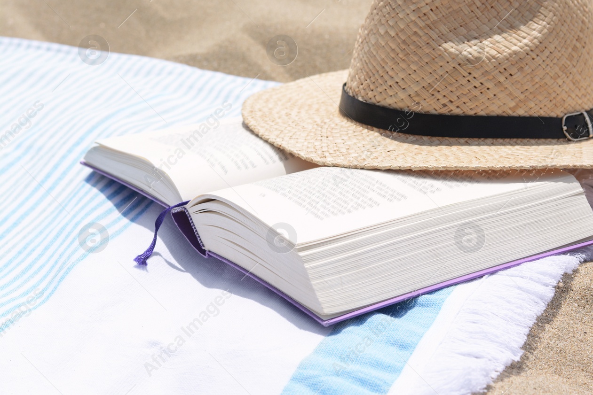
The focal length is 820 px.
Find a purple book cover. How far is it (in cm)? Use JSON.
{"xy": [193, 239], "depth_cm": 48.1}
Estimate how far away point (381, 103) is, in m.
0.523
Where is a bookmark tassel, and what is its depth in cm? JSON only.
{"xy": [156, 228], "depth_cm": 47.7}
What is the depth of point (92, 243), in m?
0.491
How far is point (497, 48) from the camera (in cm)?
49.9
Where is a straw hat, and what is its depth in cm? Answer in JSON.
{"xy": [468, 75], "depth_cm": 49.7}
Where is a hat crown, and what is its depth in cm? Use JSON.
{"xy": [478, 36], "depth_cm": 50.3}
